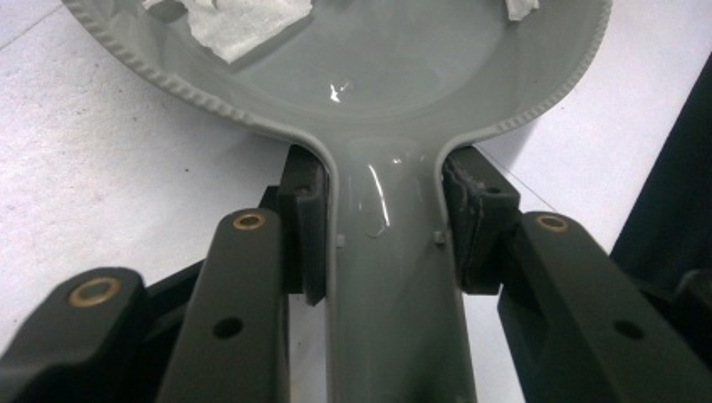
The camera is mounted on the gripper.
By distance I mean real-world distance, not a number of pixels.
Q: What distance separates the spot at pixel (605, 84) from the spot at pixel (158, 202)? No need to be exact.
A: 18 cm
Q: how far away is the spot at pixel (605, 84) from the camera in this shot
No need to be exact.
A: 15 cm
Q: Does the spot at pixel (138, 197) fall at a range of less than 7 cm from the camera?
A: Nope
